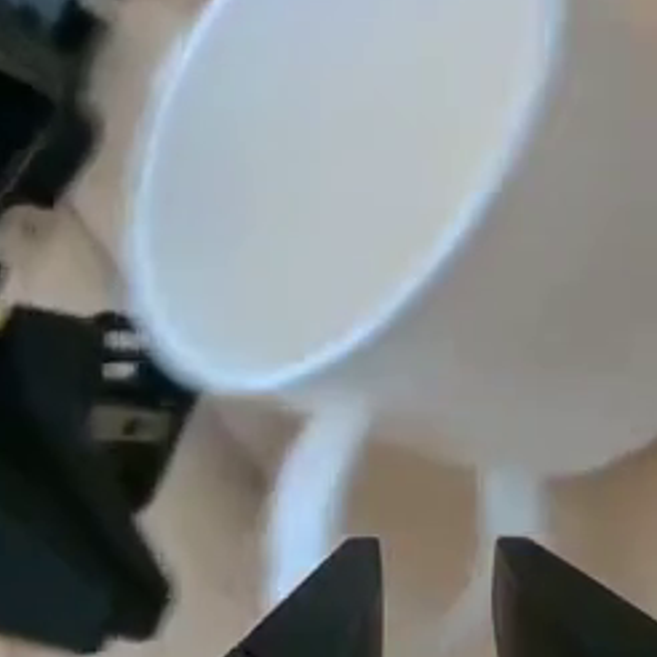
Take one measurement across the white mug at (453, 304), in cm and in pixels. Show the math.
True size ≈ 11.3 cm
Opposite edges: (189, 34), (607, 462)
Size in pixels = √((607 - 189)² + (462 - 34)²) = 598 px
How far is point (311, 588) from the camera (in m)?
0.09
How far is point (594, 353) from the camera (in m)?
0.14
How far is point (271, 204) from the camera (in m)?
0.15
